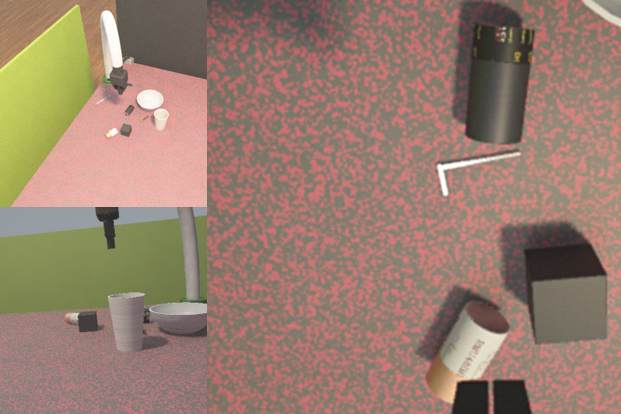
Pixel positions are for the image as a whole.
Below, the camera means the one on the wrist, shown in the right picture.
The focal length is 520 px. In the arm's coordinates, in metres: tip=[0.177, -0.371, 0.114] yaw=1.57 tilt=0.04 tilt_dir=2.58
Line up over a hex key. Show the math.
Hex key: at (470, 162)
Going straight down, the gripper lands at: (477, 177)
Error right in the picture ≈ -0.004 m
Error up in the picture ≈ 0.011 m
Picture right, in the arm's axes = (cos(yaw), sin(yaw)) = (cos(1.57), sin(1.57)) = (0.001, 1.000)
Picture up, in the arm's axes = (-sin(yaw), cos(yaw)) = (-1.000, 0.001)
Move = error right × picture right + error up × picture up = -0.004 × (0.001, 1.000) + 0.011 × (-1.000, 0.001) = (-0.011, -0.004) m
Target = tip + move = (0.177, -0.371) + (-0.011, -0.004) = (0.166, -0.375) m
Distance to move = √((-0.011)² + (-0.004)²) = 0.012 m
Lined up before the move (within 0.02 m)? 0.012 < 0.02, so yes
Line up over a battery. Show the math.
Battery: at (498, 83)
Going straight down, the gripper lands at: (477, 177)
Error right in the picture ≈ 0.012 m
Error up in the picture ≈ 0.061 m
Picture right, in the arm's axes = (cos(yaw), sin(yaw)) = (cos(1.57), sin(1.57)) = (0.001, 1.000)
Picture up, in the arm's axes = (-sin(yaw), cos(yaw)) = (-1.000, 0.001)
Move = error right × picture right + error up × picture up = 0.012 × (0.001, 1.000) + 0.061 × (-1.000, 0.001) = (-0.061, 0.012) m
Target = tip + move = (0.177, -0.371) + (-0.061, 0.012) = (0.116, -0.359) m
Distance to move = √((-0.061)² + 0.012²) = 0.062 m
Lined up before the move (within 0.02 m)? 0.062 ≥ 0.02, so no
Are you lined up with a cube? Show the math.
Cube: at (566, 294)
Going straight down, the gripper lands at: (477, 177)
Error right in the picture ≈ 0.049 m
Error up in the picture ≈ -0.061 m
Picture right, in the arm's axes = (cos(yaw), sin(yaw)) = (cos(1.57), sin(1.57)) = (0.001, 1.000)
Picture up, in the arm's axes = (-sin(yaw), cos(yaw)) = (-1.000, 0.001)
Move = error right × picture right + error up × picture up = 0.049 × (0.001, 1.000) + (-0.061) × (-1.000, 0.001) = (0.061, 0.049) m
Target = tip + move = (0.177, -0.371) + (0.061, 0.049) = (0.238, -0.322) m
Distance to move = √(0.061² + 0.049²) = 0.078 m
Lined up (within 0.02 m)? 0.078 ≥ 0.02, so no
